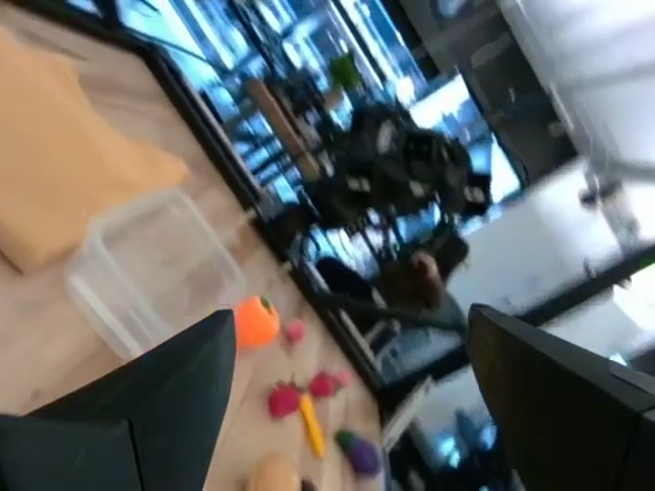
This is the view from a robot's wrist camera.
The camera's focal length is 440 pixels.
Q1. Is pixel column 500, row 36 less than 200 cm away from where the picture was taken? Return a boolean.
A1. False

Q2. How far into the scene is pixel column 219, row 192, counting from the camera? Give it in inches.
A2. 26.5 in.

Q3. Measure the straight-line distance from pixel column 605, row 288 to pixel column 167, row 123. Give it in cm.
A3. 75.9 cm.

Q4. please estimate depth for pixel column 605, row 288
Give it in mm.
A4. 764 mm.

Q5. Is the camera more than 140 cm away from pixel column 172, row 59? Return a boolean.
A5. False

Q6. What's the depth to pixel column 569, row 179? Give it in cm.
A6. 450.8 cm.

